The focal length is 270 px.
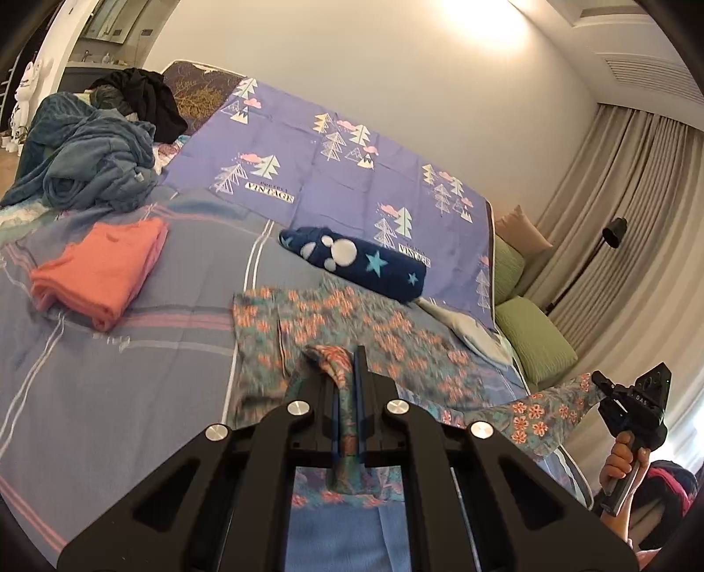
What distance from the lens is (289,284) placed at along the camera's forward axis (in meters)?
0.43

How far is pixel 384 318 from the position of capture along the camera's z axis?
495 mm

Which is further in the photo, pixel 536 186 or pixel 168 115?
pixel 536 186

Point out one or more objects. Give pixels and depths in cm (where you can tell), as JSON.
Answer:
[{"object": "bed", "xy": [109, 386]}, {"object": "floral garment", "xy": [378, 334], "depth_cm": 44.3}]

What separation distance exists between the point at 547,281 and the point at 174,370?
6.013 ft

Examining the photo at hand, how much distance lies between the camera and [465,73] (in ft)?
3.52

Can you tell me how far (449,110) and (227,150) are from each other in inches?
45.76

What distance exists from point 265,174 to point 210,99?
1.742 ft

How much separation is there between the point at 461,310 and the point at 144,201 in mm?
1156

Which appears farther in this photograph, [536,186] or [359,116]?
[536,186]

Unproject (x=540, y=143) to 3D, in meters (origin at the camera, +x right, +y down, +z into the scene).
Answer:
(1.265, -0.945, 1.269)

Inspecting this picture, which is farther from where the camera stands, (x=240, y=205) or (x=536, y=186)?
(x=536, y=186)

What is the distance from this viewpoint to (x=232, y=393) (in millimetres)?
235

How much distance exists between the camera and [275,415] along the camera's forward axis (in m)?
0.07

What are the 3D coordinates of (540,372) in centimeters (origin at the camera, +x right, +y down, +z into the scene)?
(88.4, 40.0, 98.0)

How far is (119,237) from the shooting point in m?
0.36

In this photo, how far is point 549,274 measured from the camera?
1.37 metres

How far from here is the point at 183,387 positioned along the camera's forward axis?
221 mm
